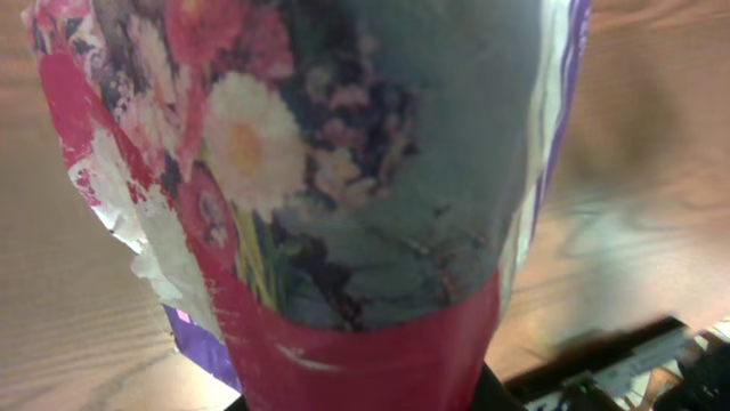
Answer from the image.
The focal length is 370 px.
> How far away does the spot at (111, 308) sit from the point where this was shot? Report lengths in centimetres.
25 cm
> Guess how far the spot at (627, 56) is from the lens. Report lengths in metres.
0.32 m
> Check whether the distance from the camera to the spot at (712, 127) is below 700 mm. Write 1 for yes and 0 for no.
1
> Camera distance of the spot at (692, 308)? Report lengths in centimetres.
52 cm
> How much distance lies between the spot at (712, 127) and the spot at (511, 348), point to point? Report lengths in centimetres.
32 cm
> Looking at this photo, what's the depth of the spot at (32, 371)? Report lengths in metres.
0.25 m
